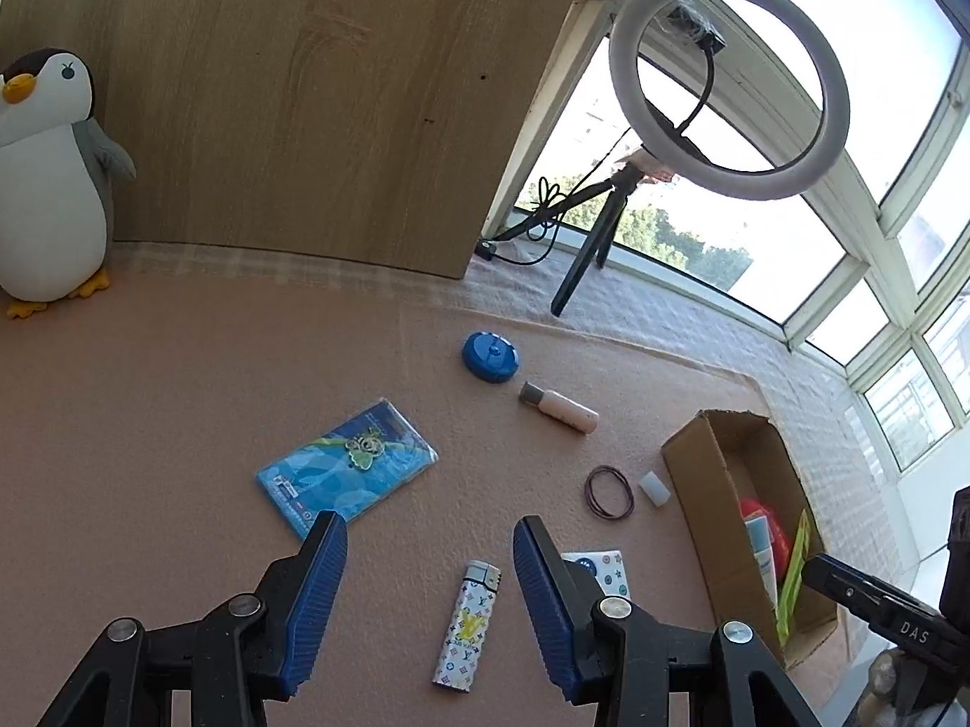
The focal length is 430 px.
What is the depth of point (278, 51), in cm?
24.5
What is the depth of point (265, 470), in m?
0.251
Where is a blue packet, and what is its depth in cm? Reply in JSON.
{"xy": [371, 454], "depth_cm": 28.0}
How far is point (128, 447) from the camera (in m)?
0.229
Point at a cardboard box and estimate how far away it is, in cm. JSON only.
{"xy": [702, 463], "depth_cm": 33.7}
